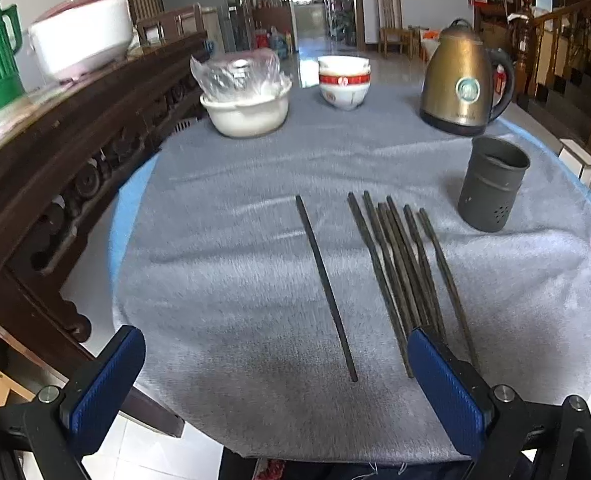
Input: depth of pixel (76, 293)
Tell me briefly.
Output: The depth is 0.382 m.
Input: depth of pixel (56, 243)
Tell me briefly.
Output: The depth is 0.355 m.
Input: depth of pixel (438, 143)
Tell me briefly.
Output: The depth is 0.512 m.
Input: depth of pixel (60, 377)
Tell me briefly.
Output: The depth is 0.343 m.
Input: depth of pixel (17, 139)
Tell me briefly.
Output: The depth is 0.250 m.
